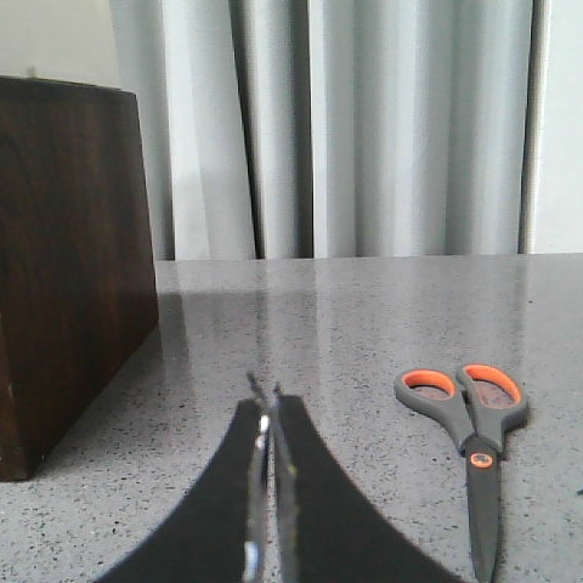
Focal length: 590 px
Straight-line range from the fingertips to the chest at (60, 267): 26.9 cm.
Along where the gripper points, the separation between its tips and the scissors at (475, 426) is 18.7 cm.
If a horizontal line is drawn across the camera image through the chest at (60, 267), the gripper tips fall below it.
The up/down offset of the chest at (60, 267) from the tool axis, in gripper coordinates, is 4.7 cm down.
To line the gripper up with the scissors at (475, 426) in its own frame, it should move 11.9 cm right and 12.6 cm down.
